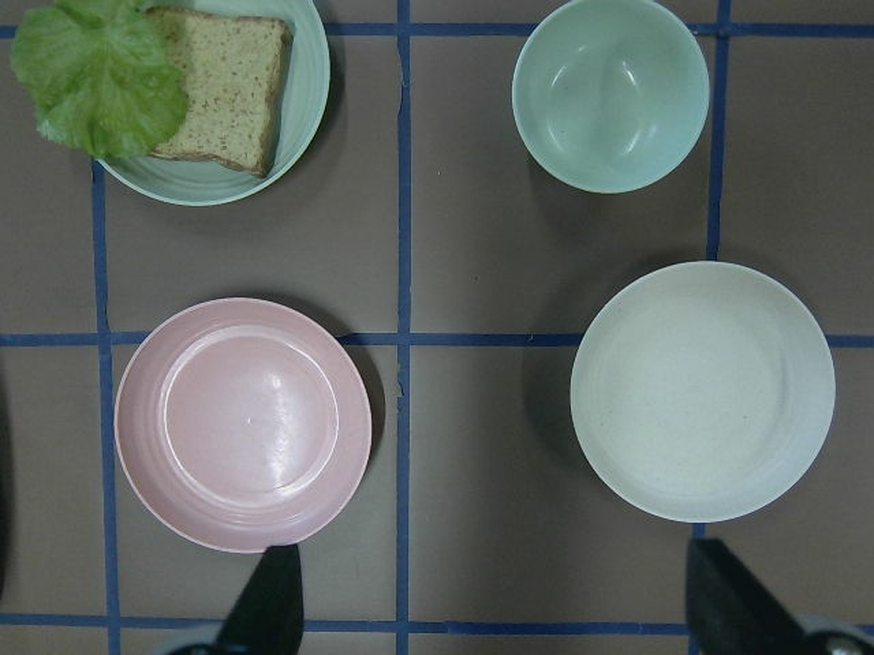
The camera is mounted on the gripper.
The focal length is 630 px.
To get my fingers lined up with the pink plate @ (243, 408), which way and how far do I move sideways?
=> Left by 0.176 metres
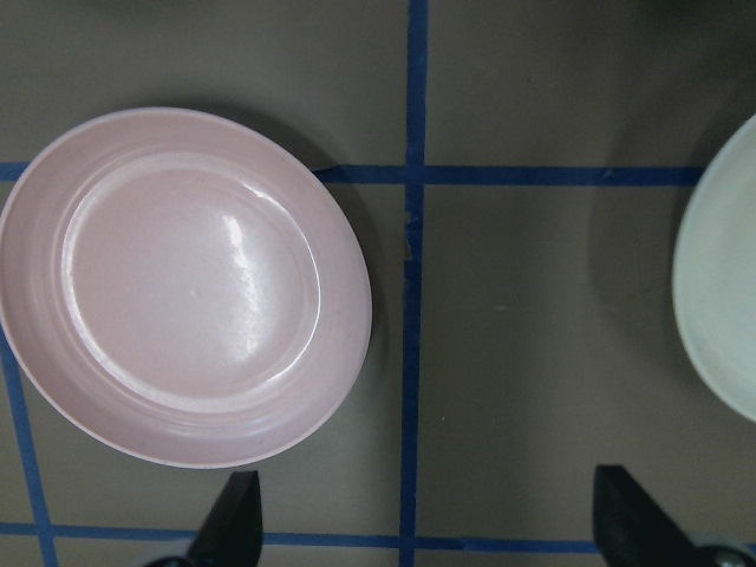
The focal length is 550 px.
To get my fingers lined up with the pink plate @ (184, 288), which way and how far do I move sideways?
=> Left by 0.114 metres
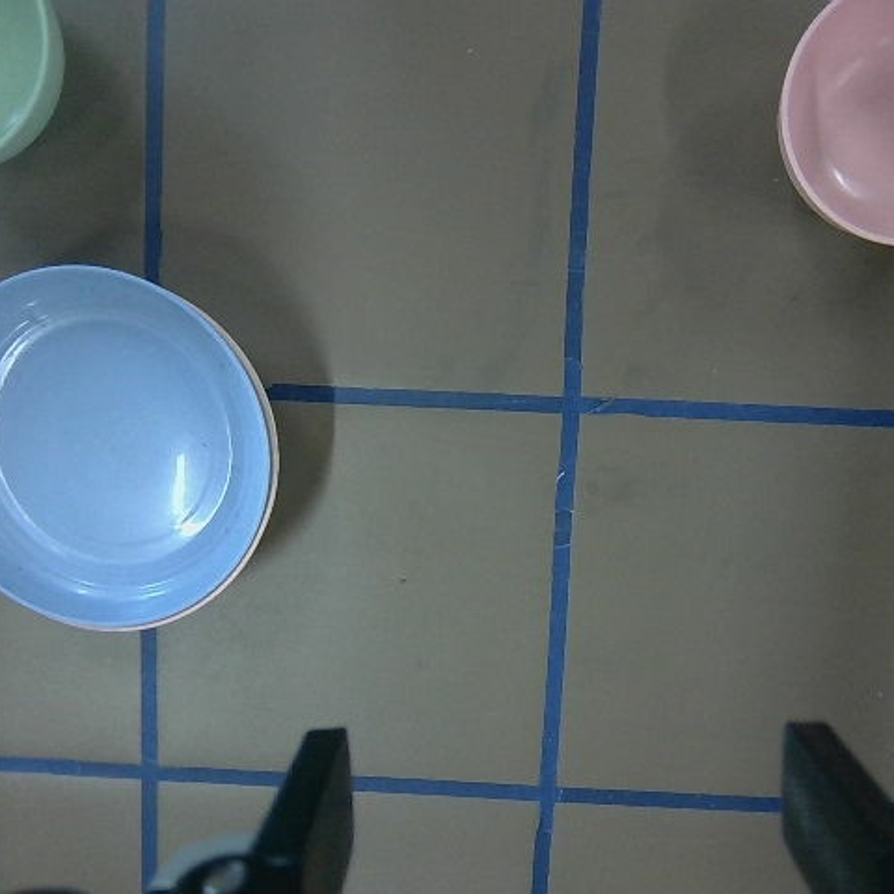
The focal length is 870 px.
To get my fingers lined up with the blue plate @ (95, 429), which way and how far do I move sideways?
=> Left by 0.247 metres
